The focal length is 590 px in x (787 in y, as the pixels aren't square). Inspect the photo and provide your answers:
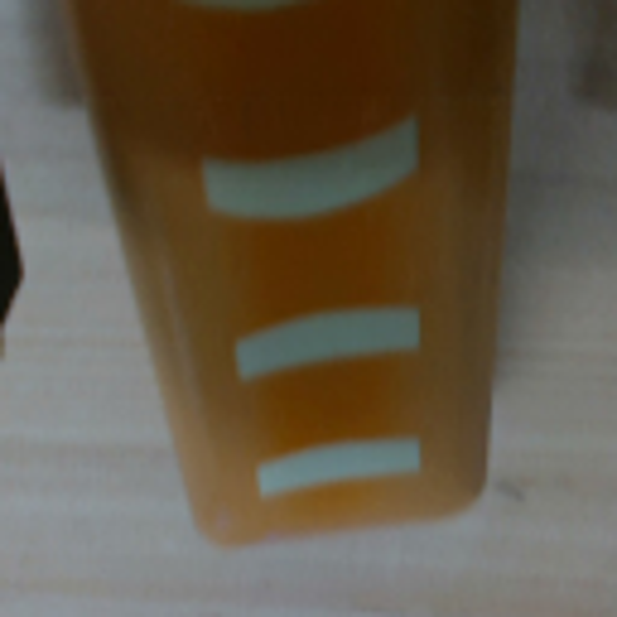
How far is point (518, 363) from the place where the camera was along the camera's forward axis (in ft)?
0.332

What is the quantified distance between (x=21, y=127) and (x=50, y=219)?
0.036 feet

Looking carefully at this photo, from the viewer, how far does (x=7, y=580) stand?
130 mm

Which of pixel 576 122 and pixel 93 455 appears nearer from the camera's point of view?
pixel 576 122

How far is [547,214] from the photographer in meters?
0.087

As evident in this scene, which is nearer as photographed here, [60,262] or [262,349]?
[262,349]

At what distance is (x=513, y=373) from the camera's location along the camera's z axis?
0.102 meters

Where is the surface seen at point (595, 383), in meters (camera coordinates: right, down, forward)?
(0.049, 0.010, 0.103)

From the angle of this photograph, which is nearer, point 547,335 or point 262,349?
point 262,349

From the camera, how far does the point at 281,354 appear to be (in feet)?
0.221

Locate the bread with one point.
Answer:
(301, 267)

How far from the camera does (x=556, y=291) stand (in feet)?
0.308

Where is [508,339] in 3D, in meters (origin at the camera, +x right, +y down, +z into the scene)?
(0.033, 0.004, 0.099)

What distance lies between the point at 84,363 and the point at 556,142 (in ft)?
0.257

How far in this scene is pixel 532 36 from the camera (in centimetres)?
7.6

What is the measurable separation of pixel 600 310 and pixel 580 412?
1.7cm

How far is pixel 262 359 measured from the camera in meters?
0.068
